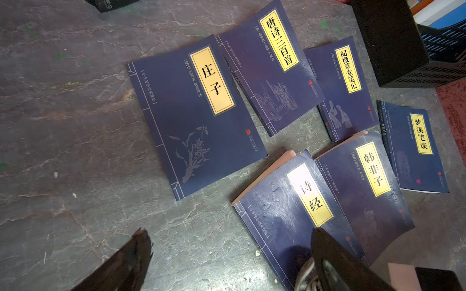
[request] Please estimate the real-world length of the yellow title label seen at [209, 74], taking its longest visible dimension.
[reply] approx. 9.4 cm
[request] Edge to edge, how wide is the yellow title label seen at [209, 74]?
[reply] approx. 3.2 cm
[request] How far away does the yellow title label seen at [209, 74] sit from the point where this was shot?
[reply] approx. 24.0 cm
